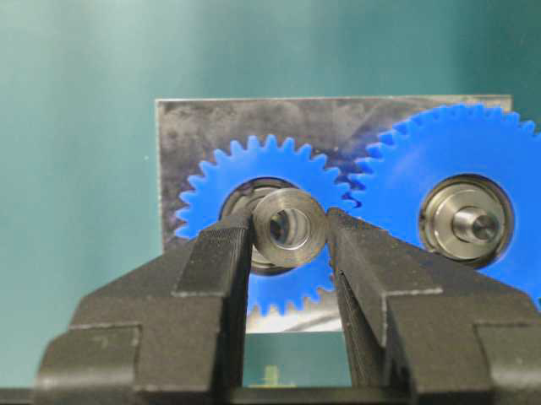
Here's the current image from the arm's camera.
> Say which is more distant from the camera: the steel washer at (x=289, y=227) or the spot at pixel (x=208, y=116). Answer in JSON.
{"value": "spot at pixel (x=208, y=116)"}
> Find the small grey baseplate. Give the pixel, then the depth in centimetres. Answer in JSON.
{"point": [253, 117], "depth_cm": 22.8}
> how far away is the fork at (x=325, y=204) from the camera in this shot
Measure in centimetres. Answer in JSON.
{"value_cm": null}
